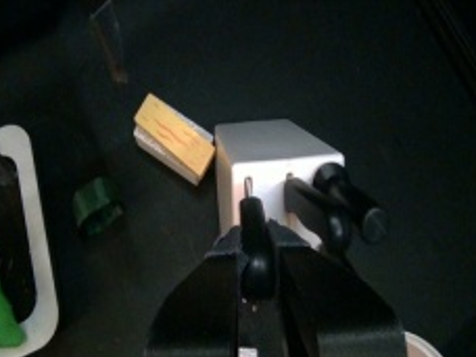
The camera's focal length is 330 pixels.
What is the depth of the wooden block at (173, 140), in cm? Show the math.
Actual size ≈ 7.7 cm
Edges: (136, 114), (208, 164)
Apparent size = √((208 - 136)² + (164 - 114)²) = 88 px
Distance from the camera = focal length × actual size / apparent size = 330 × 7.7 / 88 = 28.9 cm
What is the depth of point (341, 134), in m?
0.355
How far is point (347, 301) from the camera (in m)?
0.083
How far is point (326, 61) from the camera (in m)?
0.374
